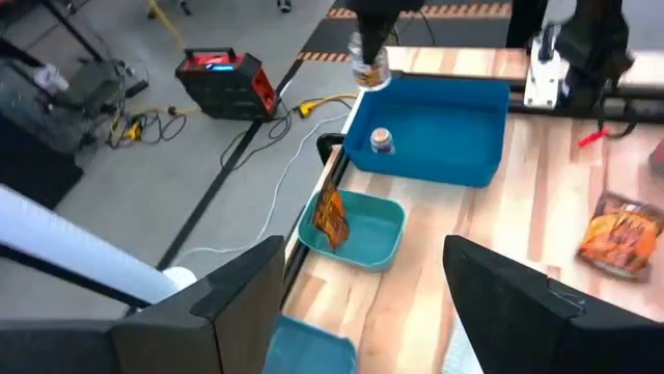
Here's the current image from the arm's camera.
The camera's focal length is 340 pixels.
Along the tool's pointing axis, how far past the tip is the upright orange packet at <330, 217>? Answer: 35.9 centimeters.
Does the upright orange packet at <330, 217> lie on the left-hand or right-hand side of the gripper? Answer: Left, that's it.
